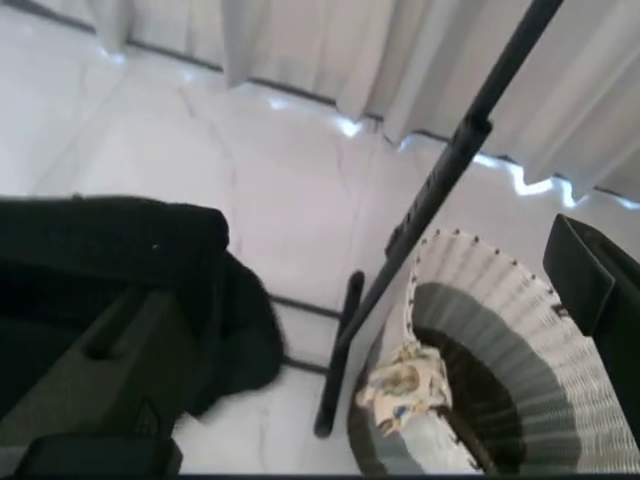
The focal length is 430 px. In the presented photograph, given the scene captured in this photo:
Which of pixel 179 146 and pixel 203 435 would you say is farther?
pixel 179 146

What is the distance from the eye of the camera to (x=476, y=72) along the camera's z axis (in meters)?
1.209

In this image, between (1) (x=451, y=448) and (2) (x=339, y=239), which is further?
(2) (x=339, y=239)

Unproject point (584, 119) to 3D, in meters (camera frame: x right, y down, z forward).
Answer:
(0.777, -0.354, 1.203)

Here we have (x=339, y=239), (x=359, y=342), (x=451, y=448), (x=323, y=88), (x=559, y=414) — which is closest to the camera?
(x=451, y=448)

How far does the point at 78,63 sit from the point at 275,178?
70.9cm

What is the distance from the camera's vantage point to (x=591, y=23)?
1.010 meters

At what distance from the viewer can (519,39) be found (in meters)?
0.350

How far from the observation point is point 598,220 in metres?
1.409

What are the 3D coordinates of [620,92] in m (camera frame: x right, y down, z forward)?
(0.827, -0.406, 1.117)

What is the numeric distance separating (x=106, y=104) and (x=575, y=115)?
1.373 meters

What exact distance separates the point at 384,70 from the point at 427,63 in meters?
0.134

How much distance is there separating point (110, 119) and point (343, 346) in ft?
3.021

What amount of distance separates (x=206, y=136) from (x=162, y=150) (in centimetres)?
13.0

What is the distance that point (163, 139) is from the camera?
4.174ft

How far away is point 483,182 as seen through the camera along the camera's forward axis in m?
1.394

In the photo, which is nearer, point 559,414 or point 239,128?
point 559,414

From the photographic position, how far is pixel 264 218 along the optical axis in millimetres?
1193

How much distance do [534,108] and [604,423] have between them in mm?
940

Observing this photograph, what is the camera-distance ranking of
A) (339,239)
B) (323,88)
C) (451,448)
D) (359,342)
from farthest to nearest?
(323,88)
(339,239)
(359,342)
(451,448)

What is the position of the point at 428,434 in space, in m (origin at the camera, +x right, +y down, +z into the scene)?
(0.147, 0.262, 0.571)

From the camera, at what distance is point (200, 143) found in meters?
1.286

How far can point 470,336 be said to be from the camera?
89.0cm
